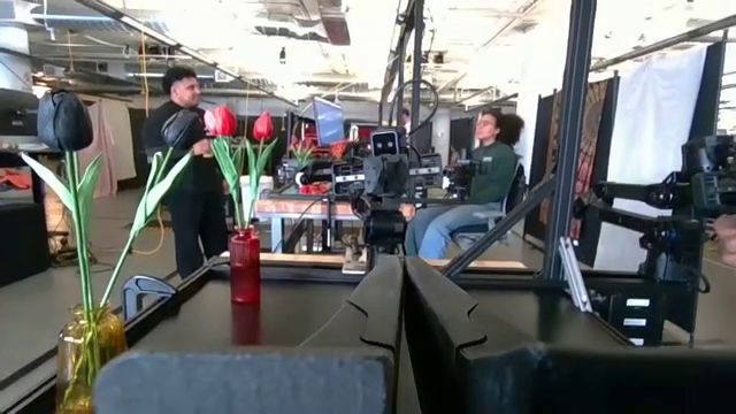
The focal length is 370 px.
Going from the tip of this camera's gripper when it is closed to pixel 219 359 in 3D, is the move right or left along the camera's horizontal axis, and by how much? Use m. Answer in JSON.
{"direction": "left", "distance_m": 0.024}

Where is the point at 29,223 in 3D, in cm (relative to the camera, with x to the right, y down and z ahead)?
(-276.6, 10.9, 298.8)

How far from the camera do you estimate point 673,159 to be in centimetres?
223.5

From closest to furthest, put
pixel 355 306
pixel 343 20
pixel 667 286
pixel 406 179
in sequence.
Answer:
pixel 355 306, pixel 406 179, pixel 667 286, pixel 343 20

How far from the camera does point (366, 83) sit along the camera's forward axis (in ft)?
15.76

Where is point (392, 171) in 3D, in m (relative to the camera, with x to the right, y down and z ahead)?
(0.035, -0.059, 0.579)

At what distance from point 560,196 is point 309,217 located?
50.45 inches

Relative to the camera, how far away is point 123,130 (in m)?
5.30

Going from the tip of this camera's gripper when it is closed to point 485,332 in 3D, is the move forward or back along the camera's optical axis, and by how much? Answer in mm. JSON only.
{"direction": "back", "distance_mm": 47}

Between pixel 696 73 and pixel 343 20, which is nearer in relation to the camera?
pixel 696 73

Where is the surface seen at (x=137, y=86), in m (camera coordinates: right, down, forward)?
(-3.146, -1.667, 4.983)

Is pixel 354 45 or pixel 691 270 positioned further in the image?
pixel 354 45

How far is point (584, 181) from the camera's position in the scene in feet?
10.45

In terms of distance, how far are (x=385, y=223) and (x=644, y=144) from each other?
271.5 cm

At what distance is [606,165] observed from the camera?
2.99 m

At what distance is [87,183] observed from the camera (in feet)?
1.33

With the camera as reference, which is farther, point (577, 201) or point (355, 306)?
point (577, 201)

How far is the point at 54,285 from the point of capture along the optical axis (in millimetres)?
2823

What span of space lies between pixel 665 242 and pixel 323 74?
457.2cm

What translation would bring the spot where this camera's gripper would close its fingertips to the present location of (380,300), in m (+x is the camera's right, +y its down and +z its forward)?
(-0.008, -0.001, -0.035)

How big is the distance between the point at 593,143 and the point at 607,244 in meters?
0.91

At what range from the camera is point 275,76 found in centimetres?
483.5

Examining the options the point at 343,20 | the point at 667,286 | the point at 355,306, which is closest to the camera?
the point at 355,306

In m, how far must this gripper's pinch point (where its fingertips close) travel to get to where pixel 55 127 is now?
0.30

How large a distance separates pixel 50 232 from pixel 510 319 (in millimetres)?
4087

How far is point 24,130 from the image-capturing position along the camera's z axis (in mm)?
3509

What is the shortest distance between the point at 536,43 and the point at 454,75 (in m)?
0.97
